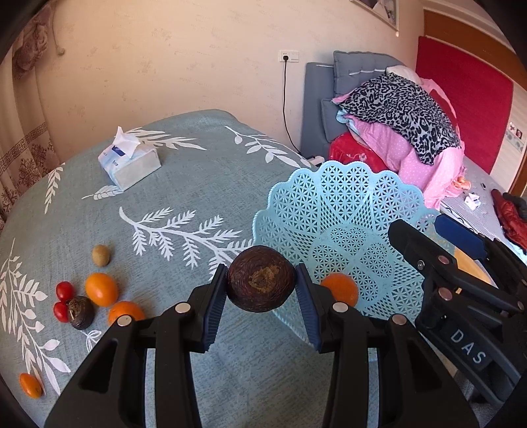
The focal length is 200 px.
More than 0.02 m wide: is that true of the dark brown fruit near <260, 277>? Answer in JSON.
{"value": true}
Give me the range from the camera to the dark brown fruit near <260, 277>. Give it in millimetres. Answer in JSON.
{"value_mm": 106}
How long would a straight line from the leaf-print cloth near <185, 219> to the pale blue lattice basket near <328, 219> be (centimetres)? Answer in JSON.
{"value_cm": 18.2}
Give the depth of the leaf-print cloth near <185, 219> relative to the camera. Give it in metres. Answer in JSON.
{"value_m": 0.254}
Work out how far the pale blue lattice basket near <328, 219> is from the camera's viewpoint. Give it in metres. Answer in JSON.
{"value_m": 0.239}
